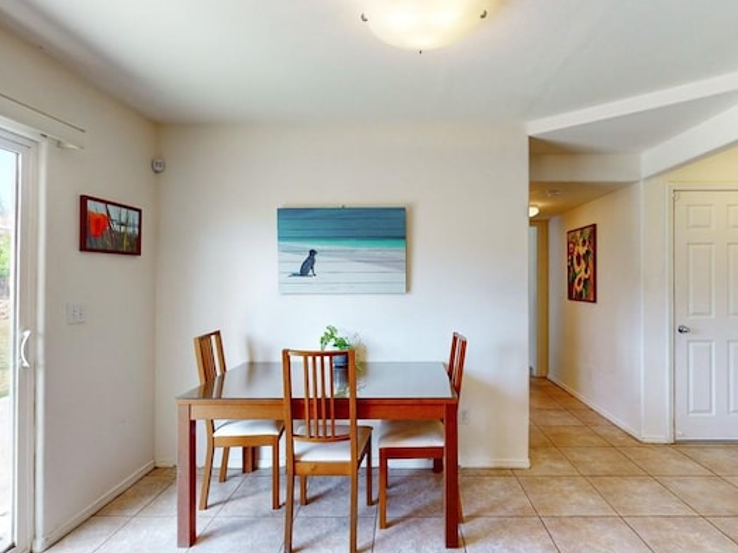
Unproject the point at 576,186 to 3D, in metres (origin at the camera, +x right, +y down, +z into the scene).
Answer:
(1.87, -0.81, 3.58)

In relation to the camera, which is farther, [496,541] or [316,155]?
[316,155]

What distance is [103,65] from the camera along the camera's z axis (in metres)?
2.26

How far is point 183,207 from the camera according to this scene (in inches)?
121

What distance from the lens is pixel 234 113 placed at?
2.86 m

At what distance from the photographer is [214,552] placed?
2.07 metres

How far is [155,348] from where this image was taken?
3.06 m

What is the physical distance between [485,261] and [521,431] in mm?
1230

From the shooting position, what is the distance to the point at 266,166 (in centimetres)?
305

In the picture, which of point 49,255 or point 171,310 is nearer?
point 49,255

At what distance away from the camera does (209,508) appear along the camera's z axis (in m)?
2.46

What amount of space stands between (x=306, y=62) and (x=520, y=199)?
166 cm

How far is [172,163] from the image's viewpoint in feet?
10.2

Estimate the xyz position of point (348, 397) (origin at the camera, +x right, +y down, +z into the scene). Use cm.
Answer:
(-10, 60, 208)

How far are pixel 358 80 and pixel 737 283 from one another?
336 cm

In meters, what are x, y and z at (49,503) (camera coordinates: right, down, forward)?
(-1.58, 1.13, 2.20)

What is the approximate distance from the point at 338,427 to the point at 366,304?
0.97 metres

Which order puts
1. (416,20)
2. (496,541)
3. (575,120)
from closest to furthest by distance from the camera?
1. (416,20)
2. (496,541)
3. (575,120)

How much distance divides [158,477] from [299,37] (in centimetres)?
284

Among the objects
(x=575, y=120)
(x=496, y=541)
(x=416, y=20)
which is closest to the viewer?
(x=416, y=20)

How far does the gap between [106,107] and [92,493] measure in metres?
2.24

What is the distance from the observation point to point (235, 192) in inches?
121

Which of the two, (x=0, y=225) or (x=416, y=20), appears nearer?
(x=416, y=20)
